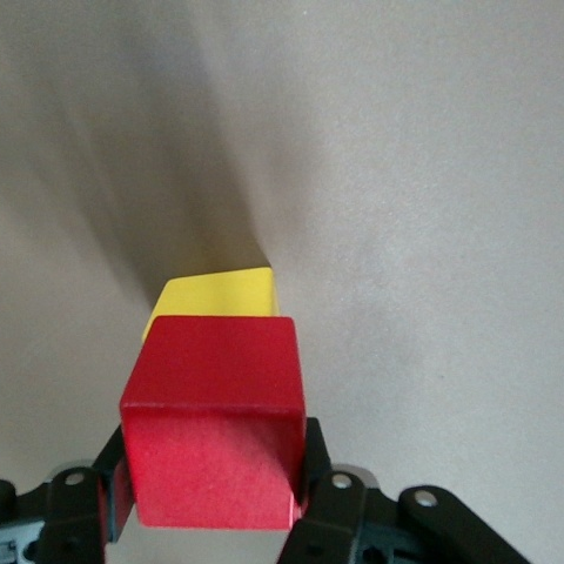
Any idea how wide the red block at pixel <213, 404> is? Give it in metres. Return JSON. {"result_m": 0.050}
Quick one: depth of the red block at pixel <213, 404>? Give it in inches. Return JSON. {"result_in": 4.8}
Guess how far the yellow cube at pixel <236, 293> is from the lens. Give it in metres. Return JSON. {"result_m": 0.192}
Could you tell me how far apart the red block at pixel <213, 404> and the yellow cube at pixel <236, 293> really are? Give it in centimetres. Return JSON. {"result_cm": 7.6}
